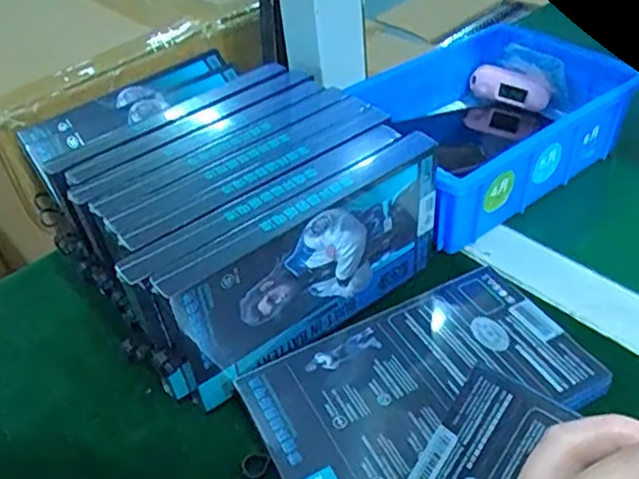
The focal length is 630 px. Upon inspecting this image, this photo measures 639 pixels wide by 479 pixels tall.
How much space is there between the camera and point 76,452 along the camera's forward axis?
0.320 m

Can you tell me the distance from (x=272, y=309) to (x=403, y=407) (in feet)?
0.266

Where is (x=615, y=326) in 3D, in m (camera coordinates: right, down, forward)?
(0.168, 0.049, 0.357)

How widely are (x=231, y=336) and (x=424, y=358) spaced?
101 mm

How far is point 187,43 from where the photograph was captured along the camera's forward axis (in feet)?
1.644

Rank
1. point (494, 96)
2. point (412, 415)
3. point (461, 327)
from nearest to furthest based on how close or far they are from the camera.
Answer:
1. point (412, 415)
2. point (461, 327)
3. point (494, 96)

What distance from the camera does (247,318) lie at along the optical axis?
311 mm

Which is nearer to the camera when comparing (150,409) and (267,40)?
(150,409)

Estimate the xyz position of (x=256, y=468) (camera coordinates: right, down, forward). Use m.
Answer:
(-0.030, 0.109, 0.299)

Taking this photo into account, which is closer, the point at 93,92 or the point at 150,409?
the point at 150,409

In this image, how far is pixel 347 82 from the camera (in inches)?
17.64

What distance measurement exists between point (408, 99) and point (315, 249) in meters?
0.218

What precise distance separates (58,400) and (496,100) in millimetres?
387

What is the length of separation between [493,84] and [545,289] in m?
0.198

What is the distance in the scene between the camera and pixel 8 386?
1.180ft

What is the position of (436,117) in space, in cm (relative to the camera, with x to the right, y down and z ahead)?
(9.4, -9.8, 50.7)

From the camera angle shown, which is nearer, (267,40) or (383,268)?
(383,268)

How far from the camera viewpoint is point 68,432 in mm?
326

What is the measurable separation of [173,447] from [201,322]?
3.06 inches

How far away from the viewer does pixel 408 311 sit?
35.7 centimetres

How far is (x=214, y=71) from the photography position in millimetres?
484

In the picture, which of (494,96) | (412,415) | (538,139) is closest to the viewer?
(412,415)

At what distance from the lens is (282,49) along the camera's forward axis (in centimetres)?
45.1
